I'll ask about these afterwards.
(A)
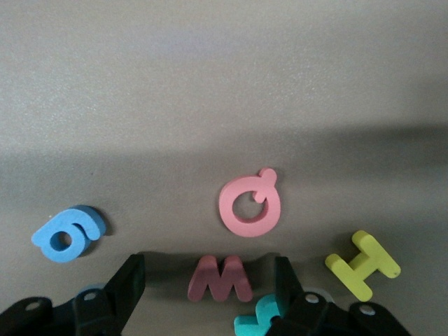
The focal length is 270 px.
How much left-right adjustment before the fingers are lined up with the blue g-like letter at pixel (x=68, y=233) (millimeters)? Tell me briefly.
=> Maybe 72 mm left.
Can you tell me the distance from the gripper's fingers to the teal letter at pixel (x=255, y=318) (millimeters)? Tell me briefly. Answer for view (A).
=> Around 38 mm, I'd say.
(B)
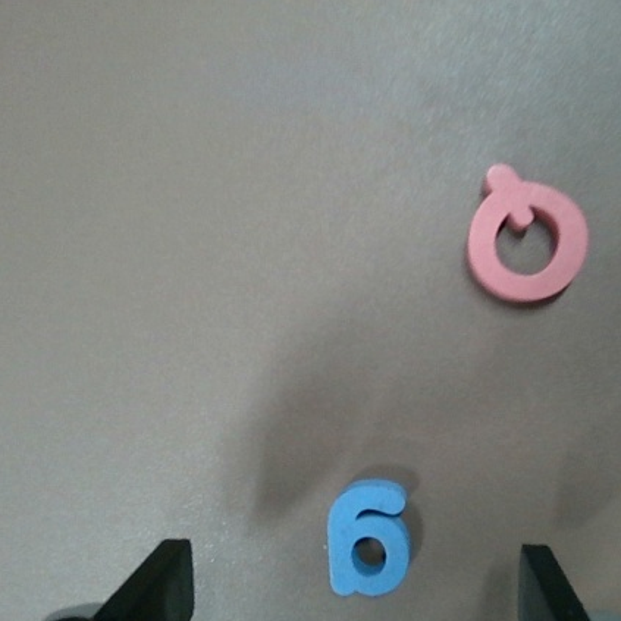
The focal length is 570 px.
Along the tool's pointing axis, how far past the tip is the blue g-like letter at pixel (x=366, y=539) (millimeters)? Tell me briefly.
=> Around 8 mm to go.
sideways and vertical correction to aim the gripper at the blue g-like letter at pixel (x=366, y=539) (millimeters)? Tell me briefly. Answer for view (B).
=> 2 mm right and 6 mm up, roughly.
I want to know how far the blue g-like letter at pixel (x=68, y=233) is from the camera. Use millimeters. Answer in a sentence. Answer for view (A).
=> It's 140 mm away.
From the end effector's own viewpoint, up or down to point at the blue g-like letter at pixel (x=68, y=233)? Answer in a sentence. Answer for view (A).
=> Nudge it up.
